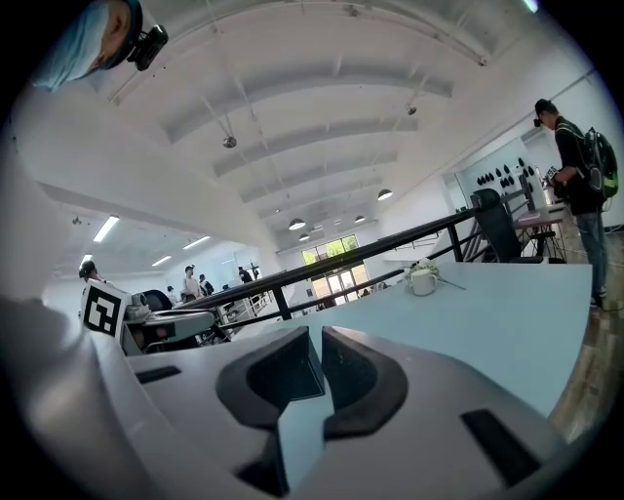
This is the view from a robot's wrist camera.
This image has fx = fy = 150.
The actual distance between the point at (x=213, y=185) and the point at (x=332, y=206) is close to 457 cm.
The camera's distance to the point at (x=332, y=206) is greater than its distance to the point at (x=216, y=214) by 314 cm.
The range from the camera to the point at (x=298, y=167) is 411 cm.
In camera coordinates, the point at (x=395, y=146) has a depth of 409 cm.
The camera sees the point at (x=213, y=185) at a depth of 305 cm.
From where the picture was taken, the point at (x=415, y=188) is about 459 cm away.
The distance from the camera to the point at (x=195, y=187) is 243 cm.
